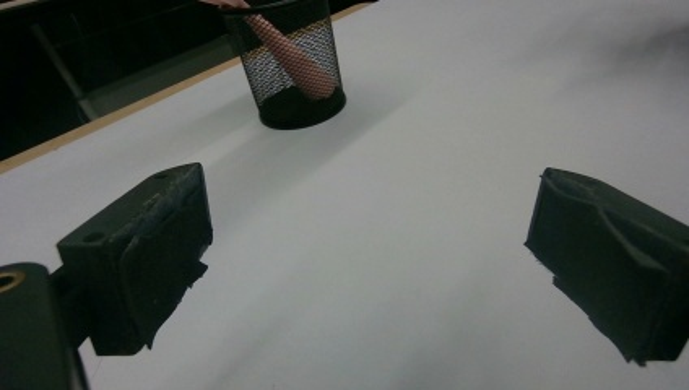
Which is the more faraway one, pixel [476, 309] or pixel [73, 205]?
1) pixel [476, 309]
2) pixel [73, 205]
2)
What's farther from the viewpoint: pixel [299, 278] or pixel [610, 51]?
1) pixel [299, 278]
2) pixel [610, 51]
2)
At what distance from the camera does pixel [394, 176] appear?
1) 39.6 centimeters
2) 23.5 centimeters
2)
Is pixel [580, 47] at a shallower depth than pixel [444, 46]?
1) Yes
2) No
1)
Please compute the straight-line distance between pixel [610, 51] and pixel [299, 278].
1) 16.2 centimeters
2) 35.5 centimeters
2)
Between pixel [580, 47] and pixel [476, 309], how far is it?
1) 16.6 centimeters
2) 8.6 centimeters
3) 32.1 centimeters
3)
